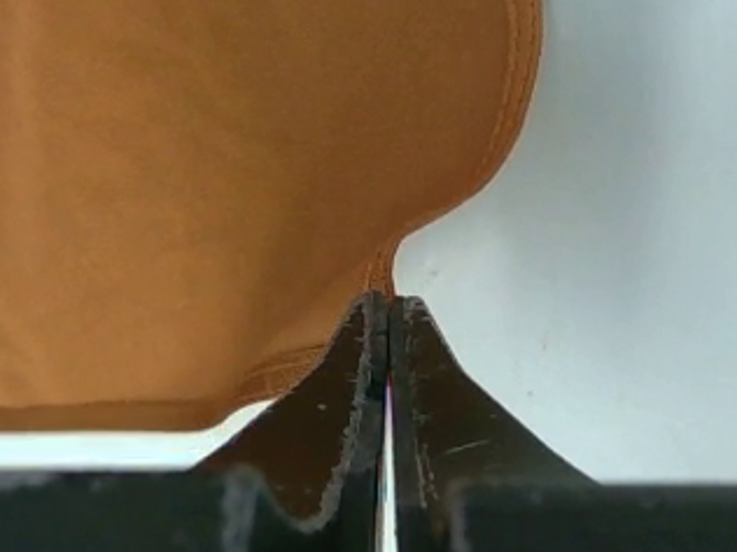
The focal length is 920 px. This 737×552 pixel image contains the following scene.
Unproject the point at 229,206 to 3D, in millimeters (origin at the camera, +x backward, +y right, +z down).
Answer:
(-234, -36, -19)

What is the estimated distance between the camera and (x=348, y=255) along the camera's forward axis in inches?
8.85

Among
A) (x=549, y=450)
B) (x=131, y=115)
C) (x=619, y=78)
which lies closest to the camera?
(x=549, y=450)

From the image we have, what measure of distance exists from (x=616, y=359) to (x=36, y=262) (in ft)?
0.552

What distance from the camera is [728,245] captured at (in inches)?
7.54

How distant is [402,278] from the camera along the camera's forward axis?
227 millimetres

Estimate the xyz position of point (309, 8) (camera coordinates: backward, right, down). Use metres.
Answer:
(-0.203, -0.014, -0.062)

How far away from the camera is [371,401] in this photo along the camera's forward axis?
100 mm

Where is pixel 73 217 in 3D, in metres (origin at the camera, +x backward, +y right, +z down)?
(-0.258, -0.083, -0.017)

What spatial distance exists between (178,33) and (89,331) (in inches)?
3.95

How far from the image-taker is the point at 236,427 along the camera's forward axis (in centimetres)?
26.4

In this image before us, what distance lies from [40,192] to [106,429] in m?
0.078

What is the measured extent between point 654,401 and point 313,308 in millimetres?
87

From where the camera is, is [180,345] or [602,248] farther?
[180,345]

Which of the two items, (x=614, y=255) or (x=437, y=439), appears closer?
(x=437, y=439)

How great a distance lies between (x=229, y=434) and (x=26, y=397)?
7.6 centimetres

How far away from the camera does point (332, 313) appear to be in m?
0.234

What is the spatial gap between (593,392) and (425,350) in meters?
0.114

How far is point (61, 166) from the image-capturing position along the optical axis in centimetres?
25.3

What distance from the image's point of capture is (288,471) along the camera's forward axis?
0.081 metres

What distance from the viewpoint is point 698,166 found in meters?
0.187

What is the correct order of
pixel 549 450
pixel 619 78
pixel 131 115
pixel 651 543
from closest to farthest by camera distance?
pixel 651 543
pixel 549 450
pixel 619 78
pixel 131 115

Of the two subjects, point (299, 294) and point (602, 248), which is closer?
point (602, 248)
